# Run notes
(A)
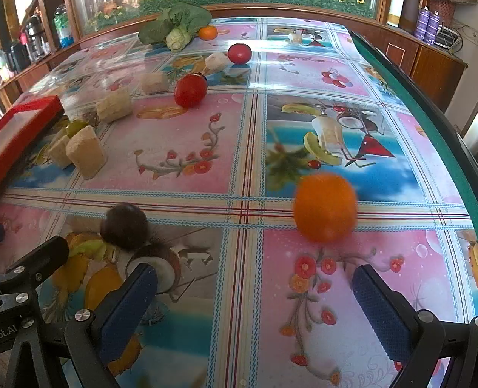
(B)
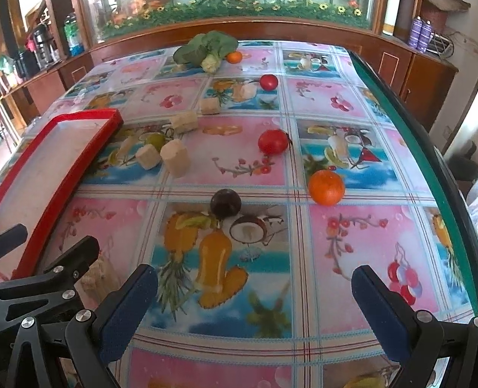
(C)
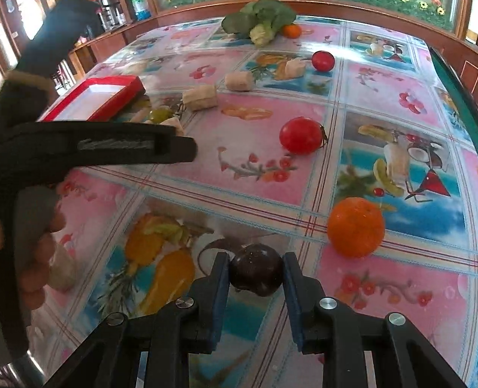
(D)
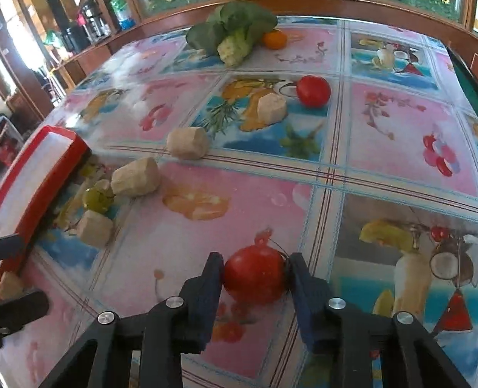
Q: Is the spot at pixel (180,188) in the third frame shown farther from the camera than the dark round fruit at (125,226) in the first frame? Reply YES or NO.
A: YES
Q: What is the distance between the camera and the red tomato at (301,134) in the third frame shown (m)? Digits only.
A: 0.167
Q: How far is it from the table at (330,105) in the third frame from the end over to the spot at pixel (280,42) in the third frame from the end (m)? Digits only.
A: 0.297
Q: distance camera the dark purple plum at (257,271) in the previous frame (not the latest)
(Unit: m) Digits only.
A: 0.105
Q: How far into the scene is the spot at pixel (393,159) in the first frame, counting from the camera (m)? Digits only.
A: 0.157
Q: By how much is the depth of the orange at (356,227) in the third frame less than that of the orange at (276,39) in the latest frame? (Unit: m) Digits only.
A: 0.154
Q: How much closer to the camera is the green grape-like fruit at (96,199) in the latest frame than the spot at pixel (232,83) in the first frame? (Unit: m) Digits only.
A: 0.070
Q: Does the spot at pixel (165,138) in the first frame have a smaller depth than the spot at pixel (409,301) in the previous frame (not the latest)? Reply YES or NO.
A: NO
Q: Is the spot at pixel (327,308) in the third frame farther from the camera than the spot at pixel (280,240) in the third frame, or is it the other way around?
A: spot at pixel (280,240) in the third frame
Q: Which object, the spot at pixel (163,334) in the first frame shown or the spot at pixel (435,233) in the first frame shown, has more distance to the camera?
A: spot at pixel (435,233) in the first frame shown
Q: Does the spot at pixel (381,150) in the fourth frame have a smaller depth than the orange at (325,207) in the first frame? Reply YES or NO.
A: NO
